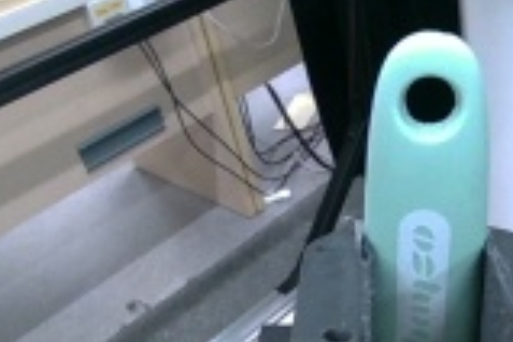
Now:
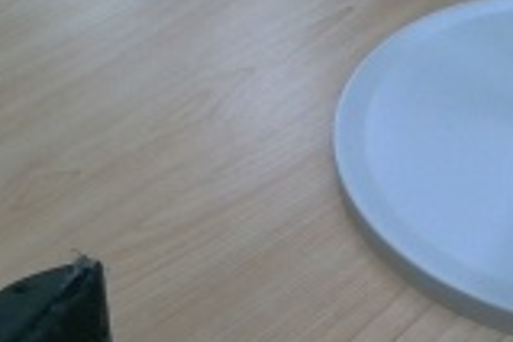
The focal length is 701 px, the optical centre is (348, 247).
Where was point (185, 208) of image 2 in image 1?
out of view
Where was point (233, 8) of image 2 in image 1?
out of view
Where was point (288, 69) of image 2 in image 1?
out of view
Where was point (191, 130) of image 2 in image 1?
out of view
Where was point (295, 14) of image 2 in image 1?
out of view
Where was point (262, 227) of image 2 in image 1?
out of view
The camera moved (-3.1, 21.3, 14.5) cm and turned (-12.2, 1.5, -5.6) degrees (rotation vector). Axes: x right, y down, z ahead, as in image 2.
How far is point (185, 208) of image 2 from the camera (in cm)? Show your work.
Same point in image 1: out of view, so can't triangulate
Estimated depth ≈ 28.1 cm
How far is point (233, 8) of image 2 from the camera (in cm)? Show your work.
Same point in image 1: out of view, so can't triangulate
Estimated depth ≈ 38.7 cm
